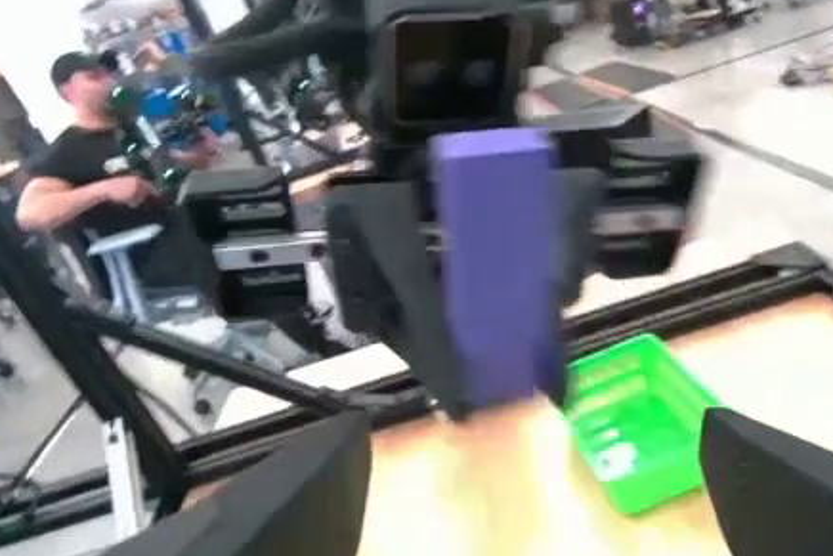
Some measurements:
Could you tell me how far to the left or right the purple block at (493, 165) is from the fingers (meters)?
0.009 to the left

What forward distance along the gripper's pointing direction separates the fingertips from the purple block (meters)?
0.051

